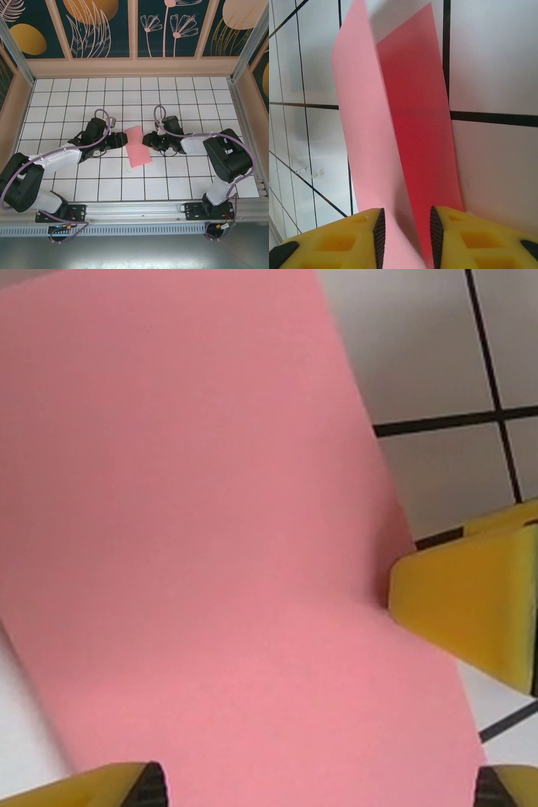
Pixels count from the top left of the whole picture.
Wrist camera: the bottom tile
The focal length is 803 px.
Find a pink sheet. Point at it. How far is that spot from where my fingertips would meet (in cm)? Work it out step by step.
Where the fingertips would meet: pixel (322, 799), depth ≈ 9.4 cm
Pink sheet: pixel (152, 544), depth ≈ 16.9 cm
Ahead = object depth - fingertip depth = 16.9 - 9.4 = 7.5 cm
Right of the fingertips ≈ -3.5 cm
Down from the fingertips ≈ -2.6 cm
Straight-line distance = √(ahead² + right² + down²) = √(7.5² + (-3.5)² + (-2.6)²) = 8.7 cm
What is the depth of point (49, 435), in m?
0.16
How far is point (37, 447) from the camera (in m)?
0.16
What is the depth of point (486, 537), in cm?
17.1
